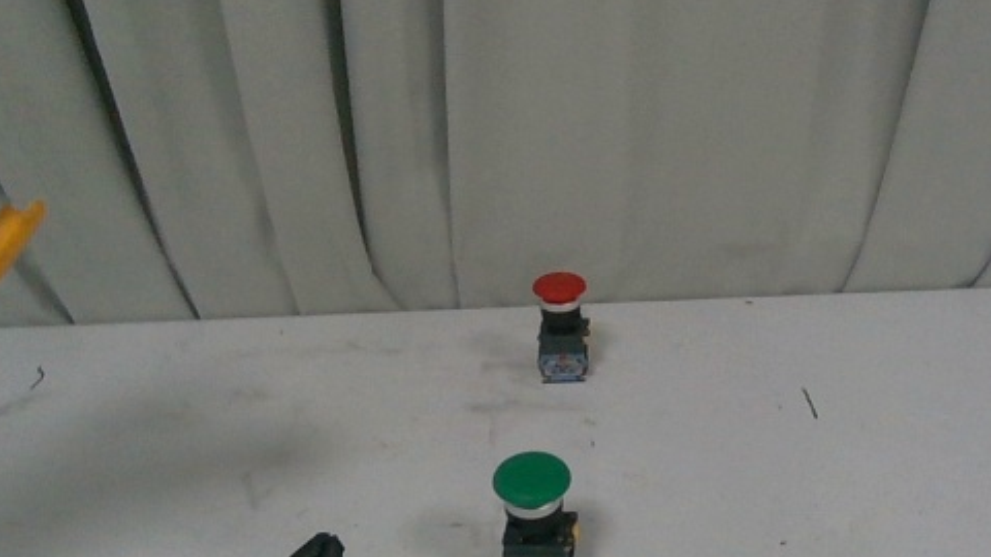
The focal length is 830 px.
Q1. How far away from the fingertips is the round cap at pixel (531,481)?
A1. about 30.5 centimeters

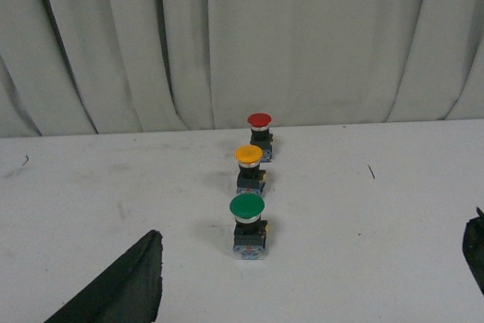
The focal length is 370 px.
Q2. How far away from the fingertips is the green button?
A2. about 30.8 centimeters

